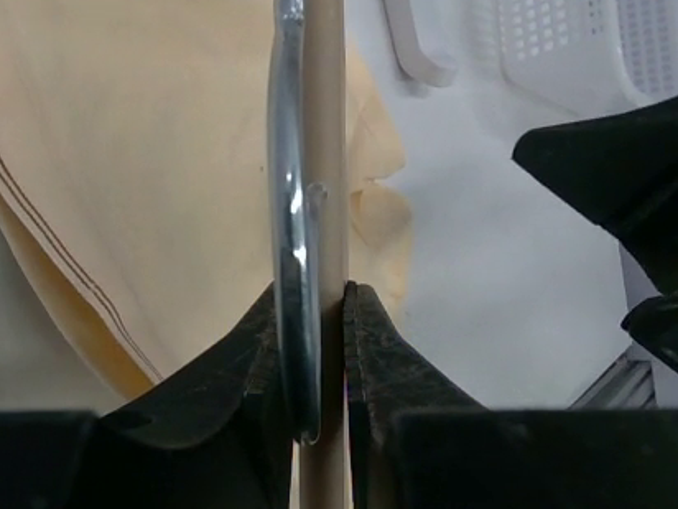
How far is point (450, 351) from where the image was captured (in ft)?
1.43

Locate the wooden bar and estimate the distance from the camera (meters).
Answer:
[315,66], 0.124 meters

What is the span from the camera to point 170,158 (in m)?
0.27

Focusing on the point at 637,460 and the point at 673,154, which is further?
the point at 673,154

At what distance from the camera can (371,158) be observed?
37.0 centimetres

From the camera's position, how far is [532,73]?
0.53 metres

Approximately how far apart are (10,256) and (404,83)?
27.6cm

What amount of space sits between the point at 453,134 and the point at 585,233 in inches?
11.08

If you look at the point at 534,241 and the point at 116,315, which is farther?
the point at 534,241

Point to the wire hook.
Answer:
[290, 149]

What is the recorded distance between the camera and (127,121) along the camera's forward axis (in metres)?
0.25

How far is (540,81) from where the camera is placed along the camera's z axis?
0.54m

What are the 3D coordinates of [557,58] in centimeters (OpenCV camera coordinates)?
(17.4, -15.6, 50.4)

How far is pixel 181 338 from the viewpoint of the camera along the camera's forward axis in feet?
0.87

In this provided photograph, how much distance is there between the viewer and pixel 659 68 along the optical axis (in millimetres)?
656

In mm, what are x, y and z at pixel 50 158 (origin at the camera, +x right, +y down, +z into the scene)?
(-103, -34, 228)

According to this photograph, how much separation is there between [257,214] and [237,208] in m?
0.01

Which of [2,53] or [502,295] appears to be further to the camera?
[502,295]

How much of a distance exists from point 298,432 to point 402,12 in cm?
34.3
